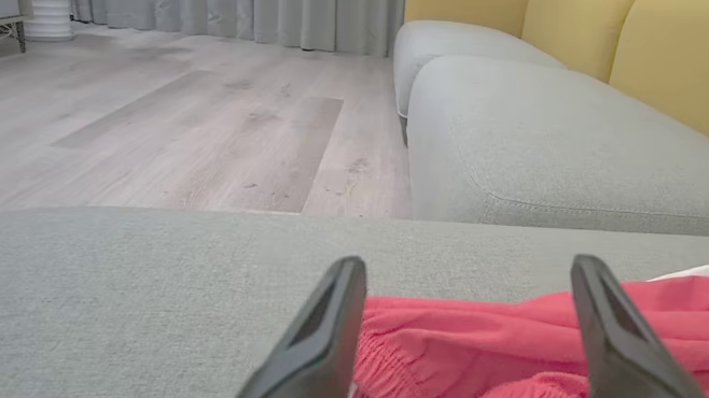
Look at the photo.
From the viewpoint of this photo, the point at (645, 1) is 55.3 inches away.
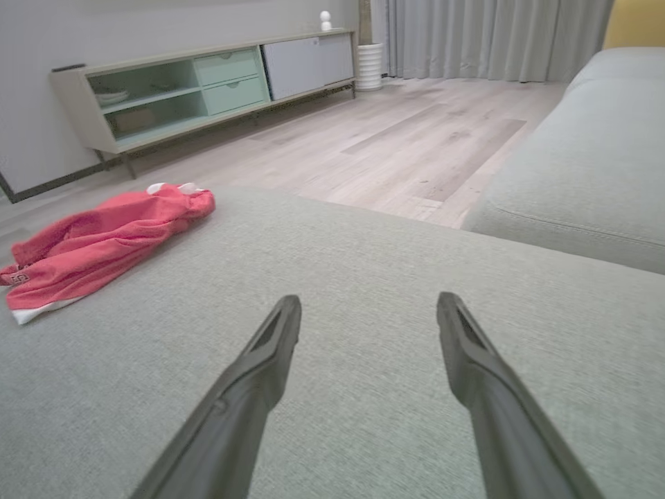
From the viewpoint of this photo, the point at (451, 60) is 131.4 inches away.
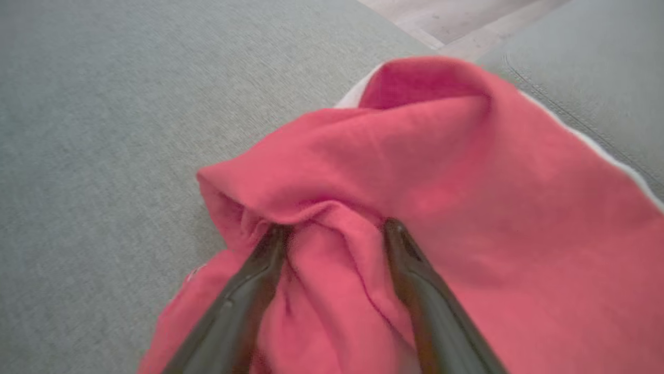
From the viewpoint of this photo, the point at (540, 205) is 3.4 inches away.
